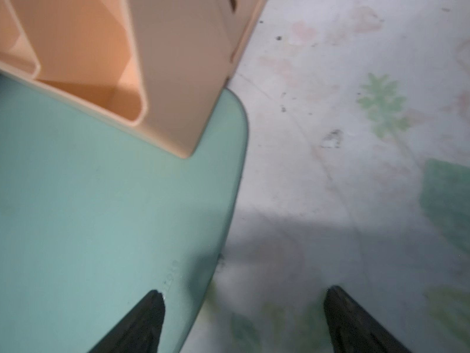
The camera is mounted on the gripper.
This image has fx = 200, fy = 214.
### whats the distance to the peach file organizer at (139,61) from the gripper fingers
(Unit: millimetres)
102 millimeters

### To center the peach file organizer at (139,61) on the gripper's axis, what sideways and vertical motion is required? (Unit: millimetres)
left 38 millimeters, up 92 millimeters

